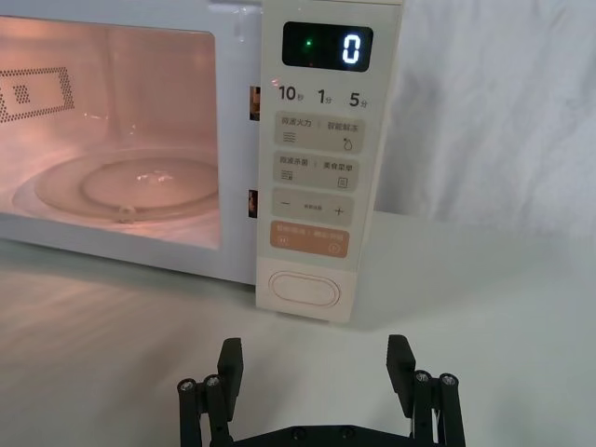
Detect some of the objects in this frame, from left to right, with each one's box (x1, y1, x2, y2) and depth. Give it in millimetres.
1. white microwave oven: [0, 0, 402, 320], 254 mm
2. glass turntable plate: [34, 149, 218, 222], 434 mm
3. white curtain: [377, 0, 596, 237], 536 mm

